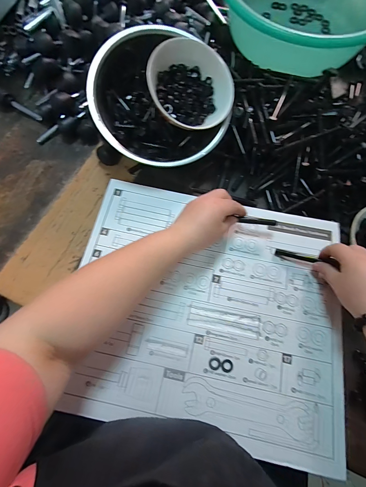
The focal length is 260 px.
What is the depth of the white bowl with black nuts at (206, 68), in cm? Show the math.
Edge pixels: (190, 38), (190, 130)
Actual span ≈ 14.1 cm
Span in the image = 130 − 38 = 92 px
Depth = focal length × actual span ÷ span in the image = 260 × 14.1 ÷ 92 = 39.8 cm
